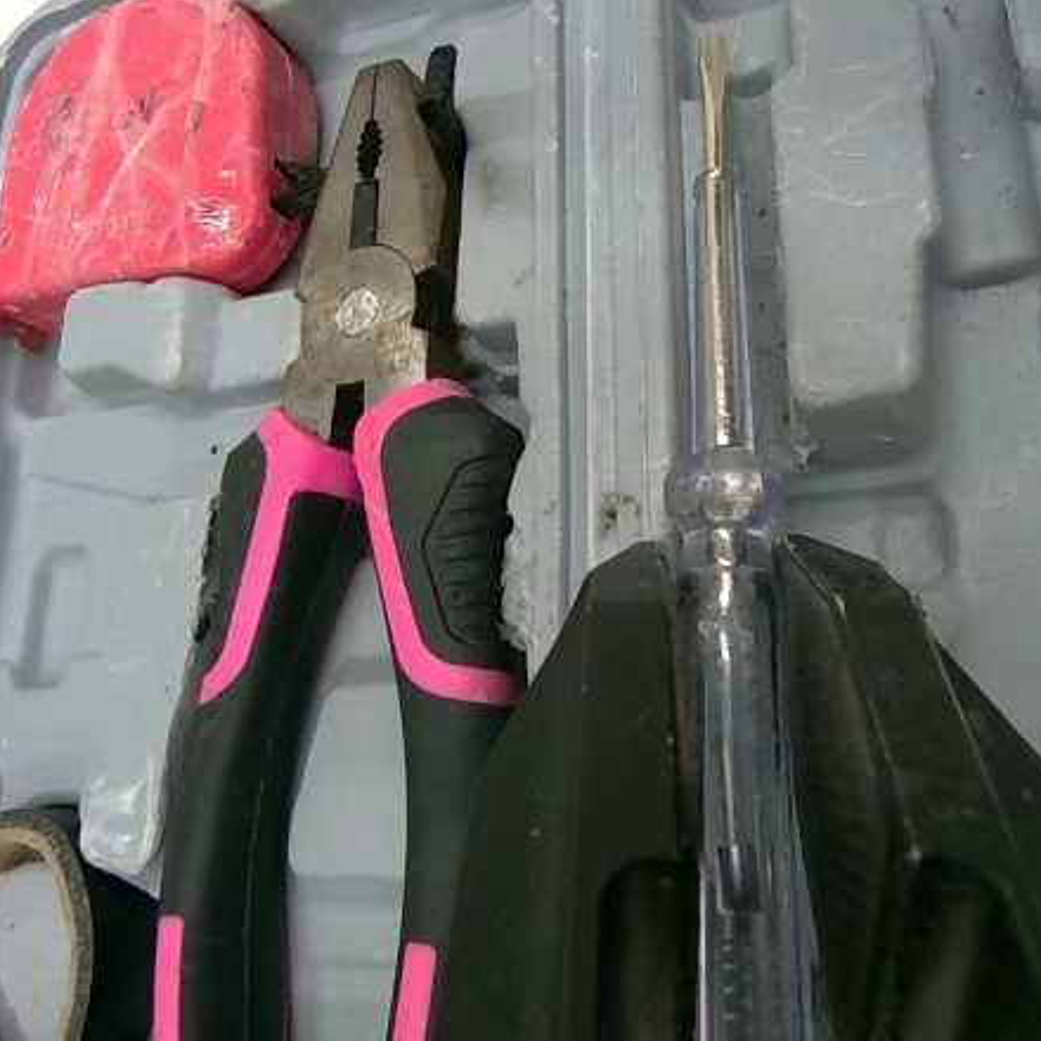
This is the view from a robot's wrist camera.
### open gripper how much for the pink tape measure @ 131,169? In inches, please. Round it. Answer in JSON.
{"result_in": 2}

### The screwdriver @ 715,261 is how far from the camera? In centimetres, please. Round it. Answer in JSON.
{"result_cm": 12}

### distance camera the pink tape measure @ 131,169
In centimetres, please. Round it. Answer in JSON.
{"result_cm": 16}

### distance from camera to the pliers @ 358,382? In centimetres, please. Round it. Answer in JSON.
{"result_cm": 13}

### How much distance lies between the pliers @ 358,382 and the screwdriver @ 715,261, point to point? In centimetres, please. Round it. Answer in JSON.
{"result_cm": 5}

